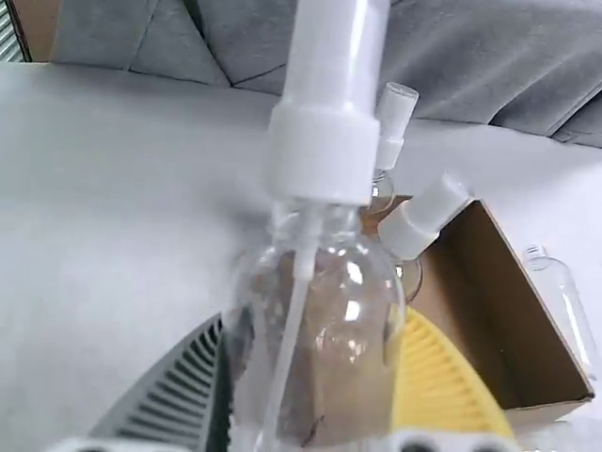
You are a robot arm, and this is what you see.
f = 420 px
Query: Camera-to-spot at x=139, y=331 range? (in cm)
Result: 26.5 cm.
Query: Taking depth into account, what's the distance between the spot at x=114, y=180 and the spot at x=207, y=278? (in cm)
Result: 11.8 cm.
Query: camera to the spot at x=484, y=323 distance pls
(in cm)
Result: 29.3 cm.
